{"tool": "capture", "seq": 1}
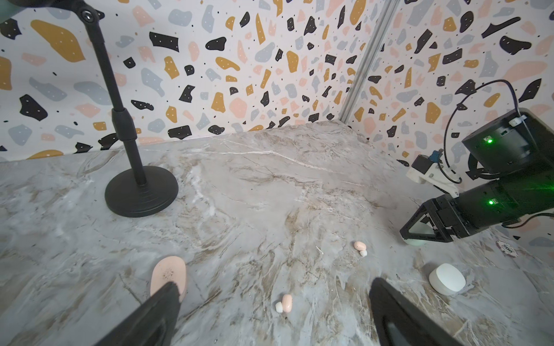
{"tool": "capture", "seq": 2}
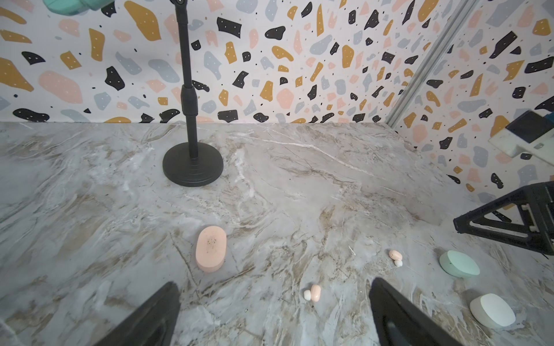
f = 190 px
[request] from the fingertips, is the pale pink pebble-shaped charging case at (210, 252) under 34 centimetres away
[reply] yes
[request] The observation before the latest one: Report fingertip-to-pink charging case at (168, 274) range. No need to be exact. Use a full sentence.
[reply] The distance separating the pink charging case at (168, 274) from the fingertips is 22 centimetres.
